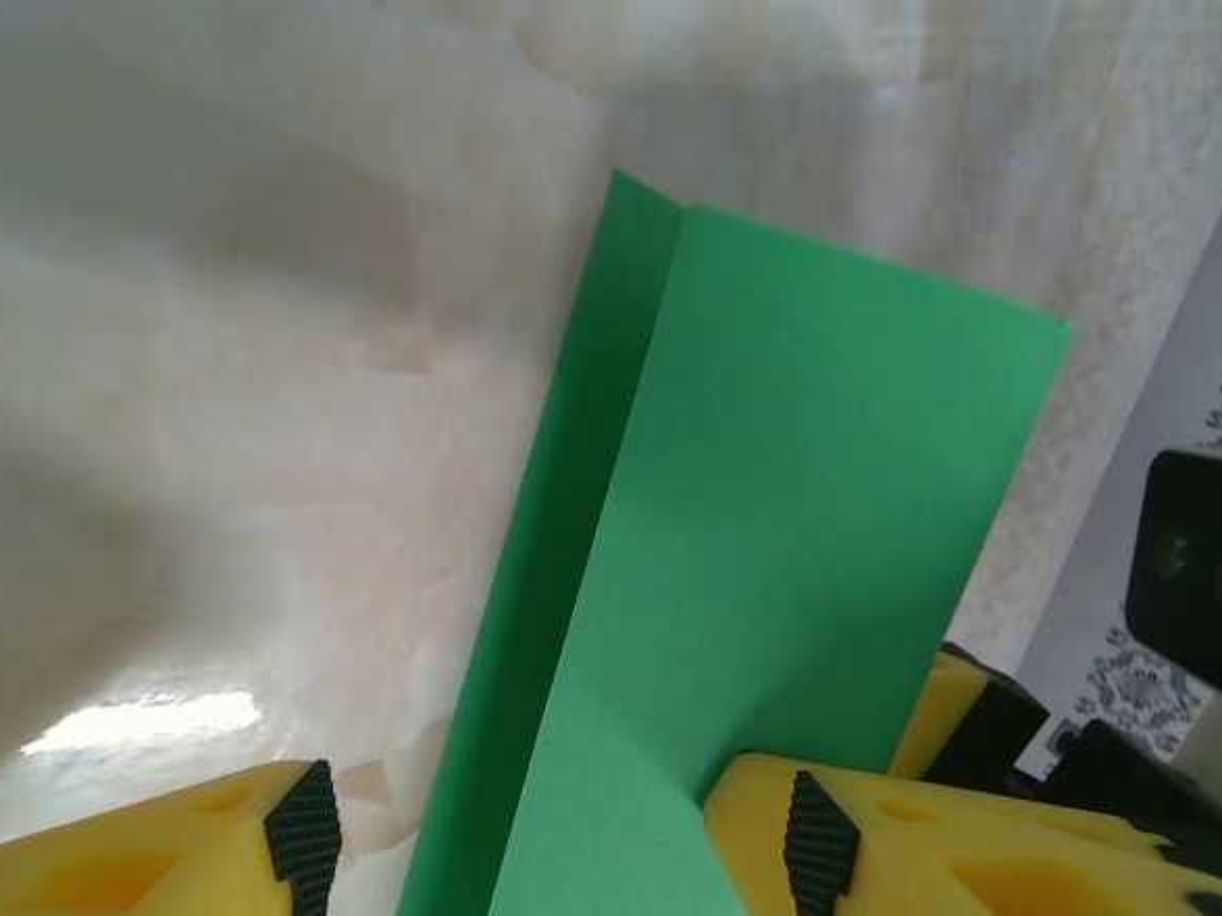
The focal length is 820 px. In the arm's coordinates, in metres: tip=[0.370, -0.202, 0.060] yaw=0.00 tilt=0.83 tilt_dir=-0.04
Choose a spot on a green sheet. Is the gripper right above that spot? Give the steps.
Green sheet: at (835, 411)
Where the gripper would land: (341, 643)
Gap right in the image ~ 0.065 m
Gap up in the image ~ 0.029 m
Image right, in the arm's axes = (cos(yaw), sin(yaw)) = (cos(0.00), sin(0.00)) = (1.000, 0.000)
Image up, in the arm's axes = (-sin(yaw), cos(yaw)) = (0.000, 1.000)
Move = gap right * image right + gap up * image up = 0.065 * (1.000, 0.000) + 0.029 * (0.000, 1.000) = (0.065, 0.029) m
Goal = tip + move = (0.370, -0.202) + (0.065, 0.029) = (0.435, -0.173) m
Length of the move = sqrt(0.065**2 + 0.029**2) = 0.071 m
Lined up (within 0.02 m)? 0.071 >= 0.02, so no
